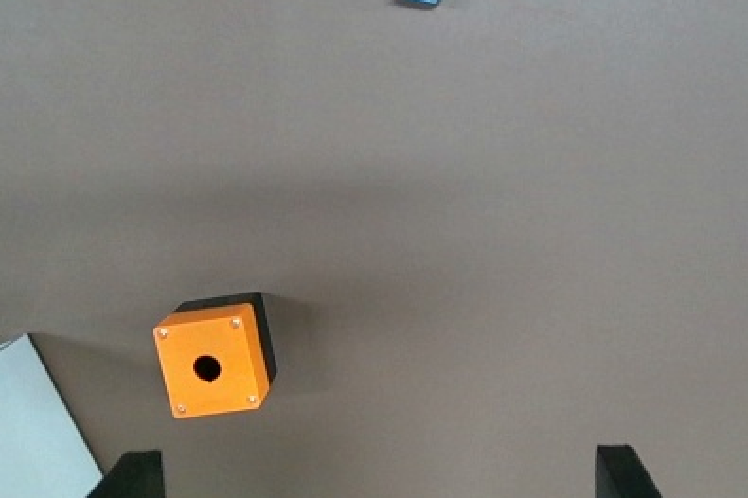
**Question:** Please estimate how far the orange box seen at (211, 343) lies ahead of the gripper tips along its pointing axis.
**Answer:** roughly 40.1 centimeters

**Question:** What side-to-side motion aligns the claw with the orange box seen at (211, 343)?
**Answer:** left by 15.6 centimeters

